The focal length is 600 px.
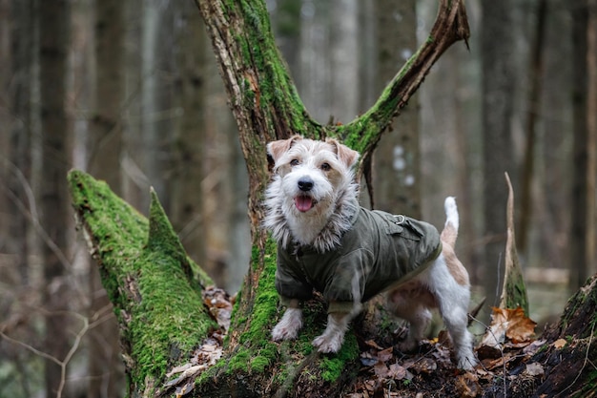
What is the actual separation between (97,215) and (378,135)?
281 centimetres

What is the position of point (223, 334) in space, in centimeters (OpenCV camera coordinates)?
(-62, 112, 497)

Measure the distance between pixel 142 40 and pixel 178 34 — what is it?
1112 centimetres

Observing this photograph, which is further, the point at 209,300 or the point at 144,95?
the point at 144,95

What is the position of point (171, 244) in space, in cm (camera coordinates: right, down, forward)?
(-116, 42, 548)

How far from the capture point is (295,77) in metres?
16.5

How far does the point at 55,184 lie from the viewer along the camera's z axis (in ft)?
28.0

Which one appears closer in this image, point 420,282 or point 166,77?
point 420,282

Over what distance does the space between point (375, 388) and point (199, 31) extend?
7.86 metres

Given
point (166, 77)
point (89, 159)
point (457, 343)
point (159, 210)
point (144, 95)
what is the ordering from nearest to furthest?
point (457, 343) < point (159, 210) < point (89, 159) < point (166, 77) < point (144, 95)

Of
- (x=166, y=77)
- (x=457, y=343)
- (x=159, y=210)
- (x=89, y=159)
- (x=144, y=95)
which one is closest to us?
(x=457, y=343)

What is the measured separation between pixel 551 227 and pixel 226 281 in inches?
593

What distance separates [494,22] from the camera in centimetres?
878

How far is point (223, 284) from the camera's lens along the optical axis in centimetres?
1483

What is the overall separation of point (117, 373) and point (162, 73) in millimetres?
5151

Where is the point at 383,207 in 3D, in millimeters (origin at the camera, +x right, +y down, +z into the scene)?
(1045, 105, 7355)

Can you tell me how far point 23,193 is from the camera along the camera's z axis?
35.3 feet

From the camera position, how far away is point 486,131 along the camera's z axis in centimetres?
902

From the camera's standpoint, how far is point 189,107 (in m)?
9.95

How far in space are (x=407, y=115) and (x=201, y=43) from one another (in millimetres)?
4445

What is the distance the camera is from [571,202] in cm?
1068

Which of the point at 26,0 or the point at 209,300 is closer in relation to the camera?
the point at 209,300

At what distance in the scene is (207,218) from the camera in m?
11.6
